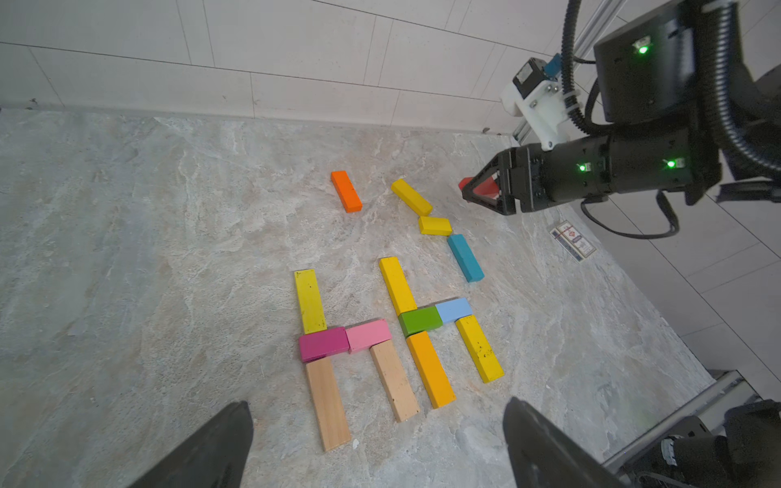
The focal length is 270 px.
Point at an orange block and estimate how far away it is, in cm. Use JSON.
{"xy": [351, 202], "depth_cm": 47.7}
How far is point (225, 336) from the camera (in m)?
0.32
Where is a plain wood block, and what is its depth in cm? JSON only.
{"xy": [391, 371], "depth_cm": 34.6}
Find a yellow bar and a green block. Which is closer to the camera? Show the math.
Yellow bar: at (313, 316), depth ≈ 35.3 cm
Green block: at (421, 319), depth ≈ 39.6 cm
Depths: 35.3 < 39.6
Closer: yellow bar
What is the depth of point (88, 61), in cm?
42.2
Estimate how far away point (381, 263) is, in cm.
43.1
